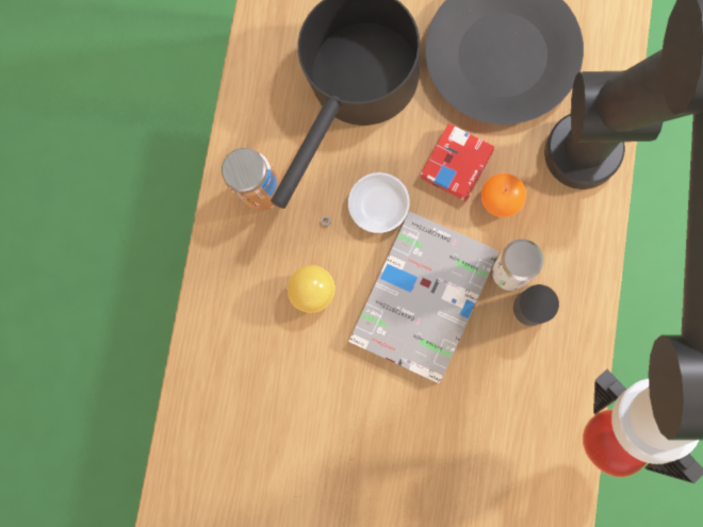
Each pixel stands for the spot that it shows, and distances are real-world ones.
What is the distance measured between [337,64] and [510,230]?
1.192 feet

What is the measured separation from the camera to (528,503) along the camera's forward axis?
93.5 cm

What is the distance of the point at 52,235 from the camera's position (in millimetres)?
1720

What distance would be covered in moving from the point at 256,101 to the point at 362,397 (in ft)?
1.55

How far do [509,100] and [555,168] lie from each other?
12.9 centimetres

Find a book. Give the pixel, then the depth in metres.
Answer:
(424, 297), 0.970 metres

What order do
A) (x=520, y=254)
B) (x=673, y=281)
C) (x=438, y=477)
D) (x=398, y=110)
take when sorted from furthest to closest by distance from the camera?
1. (x=673, y=281)
2. (x=398, y=110)
3. (x=438, y=477)
4. (x=520, y=254)

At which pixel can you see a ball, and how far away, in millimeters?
(311, 289), 944 millimeters

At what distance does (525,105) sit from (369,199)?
268mm

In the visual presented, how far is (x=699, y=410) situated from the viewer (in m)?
0.50

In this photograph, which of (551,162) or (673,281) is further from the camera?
(673,281)

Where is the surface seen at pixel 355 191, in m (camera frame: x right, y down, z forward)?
(0.006, -0.105, 1.005)

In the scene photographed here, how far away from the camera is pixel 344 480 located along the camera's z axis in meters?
0.97

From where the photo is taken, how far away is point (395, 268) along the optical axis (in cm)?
98.0

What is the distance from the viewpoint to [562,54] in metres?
1.00

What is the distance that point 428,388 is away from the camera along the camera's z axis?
972 millimetres

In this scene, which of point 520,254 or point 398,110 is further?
point 398,110

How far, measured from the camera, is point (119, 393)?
164.7 cm

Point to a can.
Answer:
(518, 264)

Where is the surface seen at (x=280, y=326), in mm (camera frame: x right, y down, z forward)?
(-102, 91, 1008)

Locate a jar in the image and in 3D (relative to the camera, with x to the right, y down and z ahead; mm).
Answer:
(250, 178), at (-132, -113, 923)
